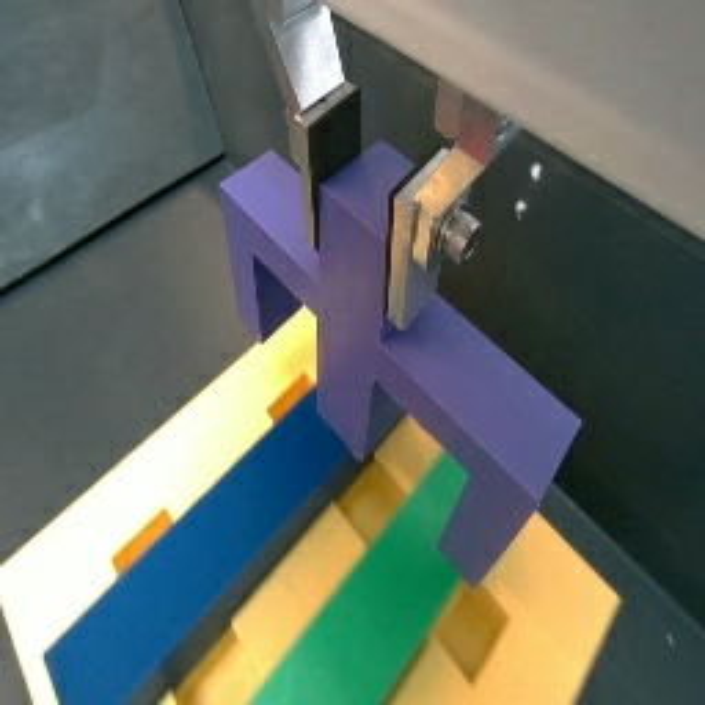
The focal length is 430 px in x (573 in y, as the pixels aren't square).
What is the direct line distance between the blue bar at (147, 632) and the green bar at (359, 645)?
9.2 centimetres
